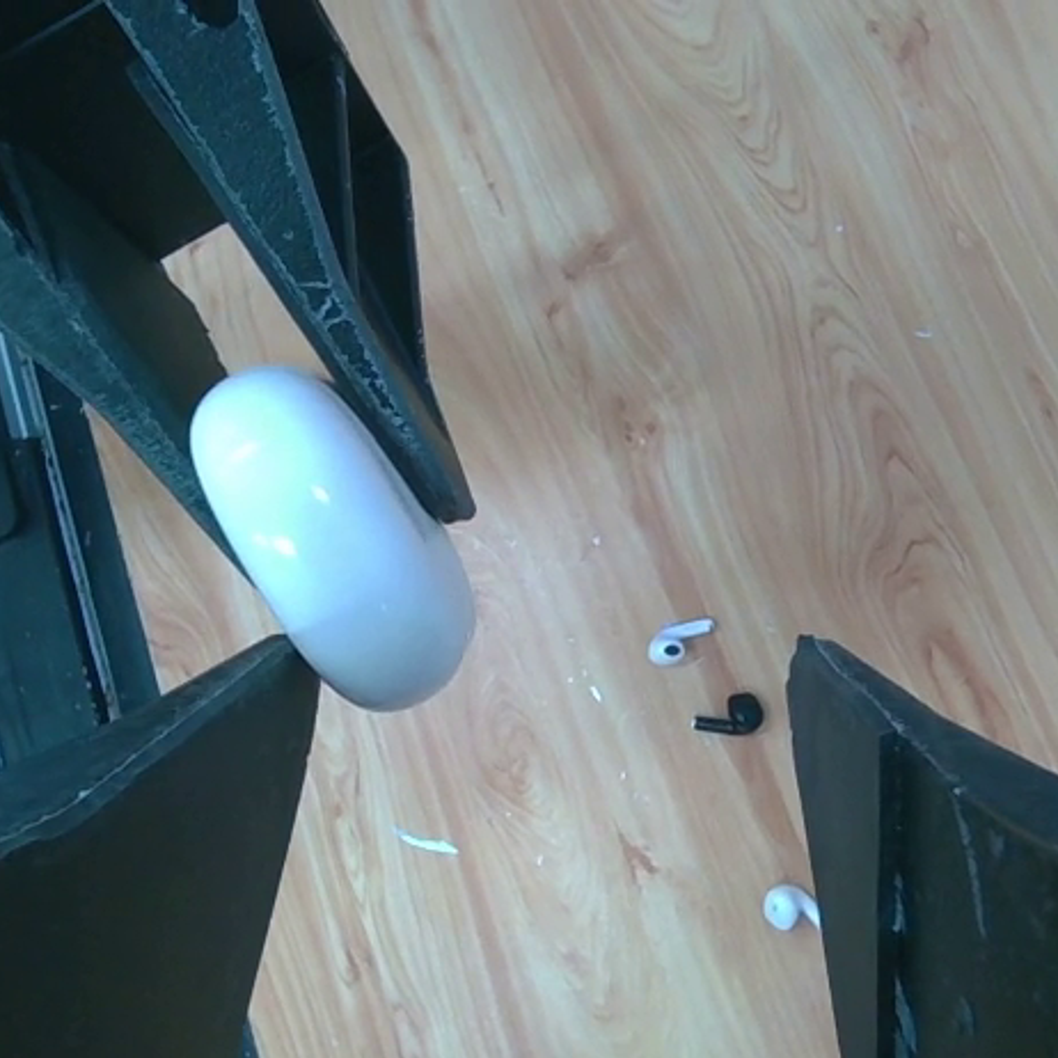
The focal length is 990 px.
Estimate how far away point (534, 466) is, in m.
0.473
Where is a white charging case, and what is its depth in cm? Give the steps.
Pixel: (351, 562)
Opposite edges: (215, 390), (445, 684)
Span in the image = √((445 − 215)² + (684 − 390)²) = 373 px
Actual span ≈ 5.2 cm
Depth = focal length × actual span ÷ span in the image = 990 × 5.2 ÷ 373 = 13.8 cm
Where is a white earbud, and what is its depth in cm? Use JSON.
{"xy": [788, 903], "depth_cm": 41.2}
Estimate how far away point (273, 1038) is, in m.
0.459
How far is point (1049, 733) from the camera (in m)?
0.407
